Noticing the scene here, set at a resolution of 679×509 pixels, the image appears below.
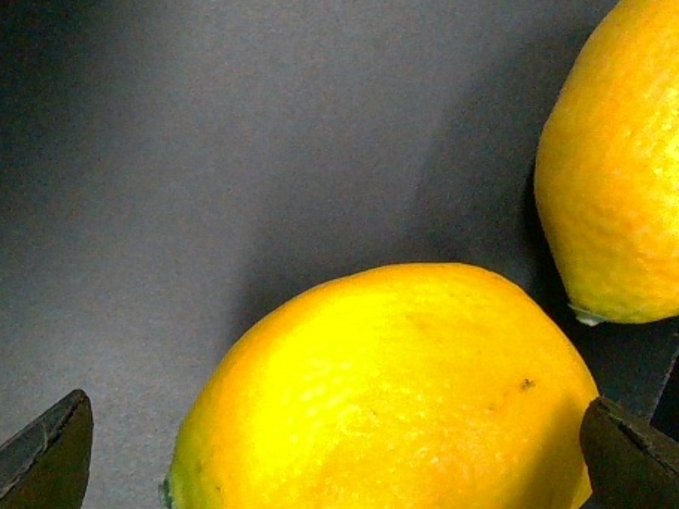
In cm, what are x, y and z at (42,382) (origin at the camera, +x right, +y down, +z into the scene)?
(-8.1, 3.5, 15.4)

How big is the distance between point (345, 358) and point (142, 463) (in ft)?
0.283

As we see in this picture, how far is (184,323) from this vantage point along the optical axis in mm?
152

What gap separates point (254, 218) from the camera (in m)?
0.151

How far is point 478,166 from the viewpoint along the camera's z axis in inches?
5.85

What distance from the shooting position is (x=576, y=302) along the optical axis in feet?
0.405

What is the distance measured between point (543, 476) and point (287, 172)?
0.293ft

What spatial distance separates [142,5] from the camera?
0.493ft

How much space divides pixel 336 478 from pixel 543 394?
4.0cm

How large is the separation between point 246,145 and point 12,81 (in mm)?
66

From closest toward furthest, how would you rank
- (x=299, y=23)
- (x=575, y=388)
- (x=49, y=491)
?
(x=49, y=491), (x=575, y=388), (x=299, y=23)

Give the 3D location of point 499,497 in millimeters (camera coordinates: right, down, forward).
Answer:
(27, 41, 99)

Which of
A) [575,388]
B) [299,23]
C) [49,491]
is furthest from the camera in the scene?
[299,23]

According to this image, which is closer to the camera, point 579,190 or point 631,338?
point 579,190

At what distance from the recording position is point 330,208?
150 mm

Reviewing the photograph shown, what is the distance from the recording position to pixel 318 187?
15.0 centimetres

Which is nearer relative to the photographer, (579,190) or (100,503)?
(579,190)

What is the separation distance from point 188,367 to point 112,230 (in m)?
0.041

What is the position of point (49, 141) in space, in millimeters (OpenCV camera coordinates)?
(-77, -30, 152)

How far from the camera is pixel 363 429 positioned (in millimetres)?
94

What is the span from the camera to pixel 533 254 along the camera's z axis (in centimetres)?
14.8

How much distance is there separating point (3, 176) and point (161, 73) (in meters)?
0.051
